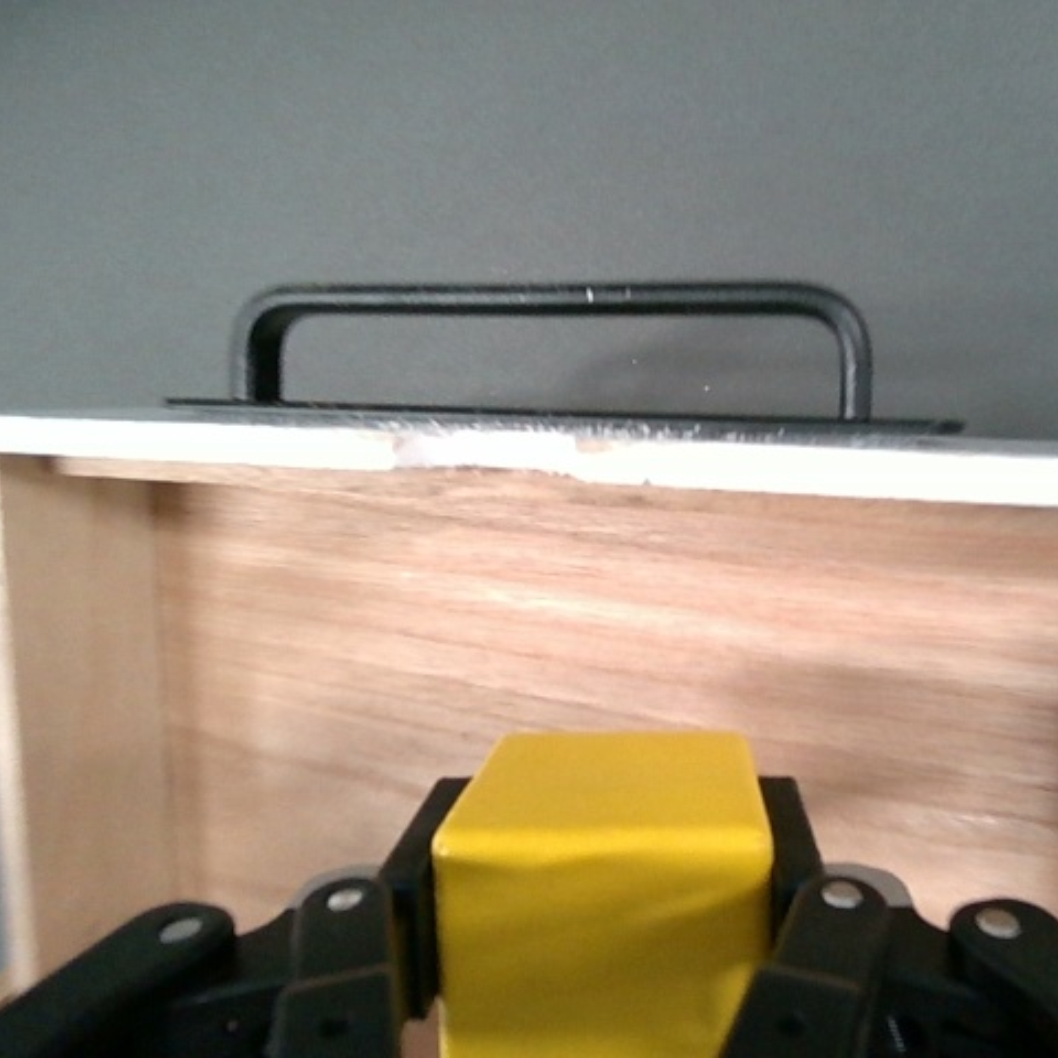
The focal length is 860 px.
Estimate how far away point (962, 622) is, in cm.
22.6
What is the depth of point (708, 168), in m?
0.320
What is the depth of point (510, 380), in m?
0.353
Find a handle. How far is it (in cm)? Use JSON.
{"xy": [267, 318], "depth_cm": 21.7}
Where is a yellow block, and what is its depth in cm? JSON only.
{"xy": [600, 860], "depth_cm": 12.7}
